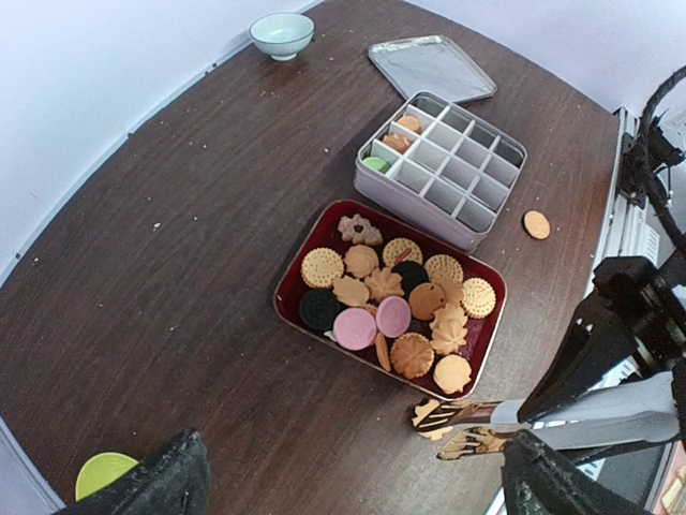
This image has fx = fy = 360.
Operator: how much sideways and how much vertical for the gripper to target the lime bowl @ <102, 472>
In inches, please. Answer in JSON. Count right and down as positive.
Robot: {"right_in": -10.5, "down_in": 8.8}
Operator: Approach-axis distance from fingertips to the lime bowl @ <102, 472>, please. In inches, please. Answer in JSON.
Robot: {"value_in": 3.8}
